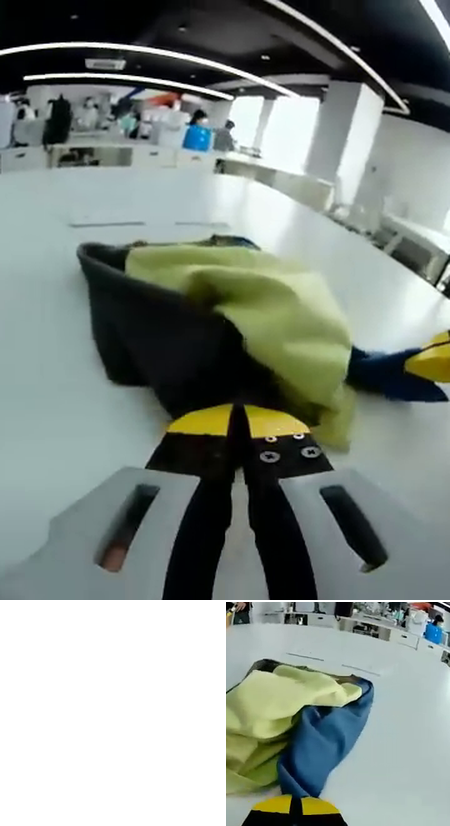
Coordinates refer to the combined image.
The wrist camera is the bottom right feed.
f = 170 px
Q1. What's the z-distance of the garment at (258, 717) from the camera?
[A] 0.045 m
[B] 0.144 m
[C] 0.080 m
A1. [B]

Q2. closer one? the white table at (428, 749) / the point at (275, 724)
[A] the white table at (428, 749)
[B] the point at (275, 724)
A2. [B]

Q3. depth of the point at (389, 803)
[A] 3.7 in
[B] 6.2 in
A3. [B]

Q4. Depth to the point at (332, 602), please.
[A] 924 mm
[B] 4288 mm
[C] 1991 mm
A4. [C]

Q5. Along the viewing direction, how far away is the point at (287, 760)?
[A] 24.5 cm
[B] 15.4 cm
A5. [B]

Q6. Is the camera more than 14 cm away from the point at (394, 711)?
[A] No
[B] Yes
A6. [B]

